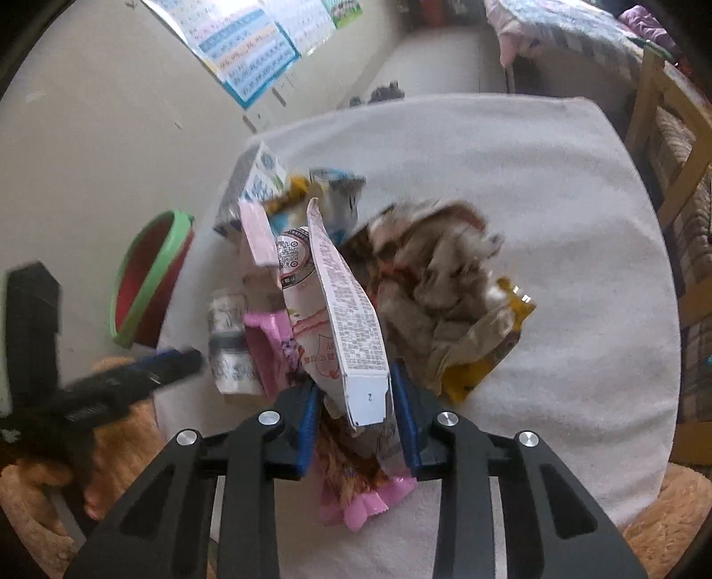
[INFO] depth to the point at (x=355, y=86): 102.9cm.
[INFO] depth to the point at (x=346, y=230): 20.4cm.
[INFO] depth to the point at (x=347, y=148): 26.6cm.
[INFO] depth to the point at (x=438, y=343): 12.1cm.
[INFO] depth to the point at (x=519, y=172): 18.1cm.
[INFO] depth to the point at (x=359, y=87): 105.9cm.
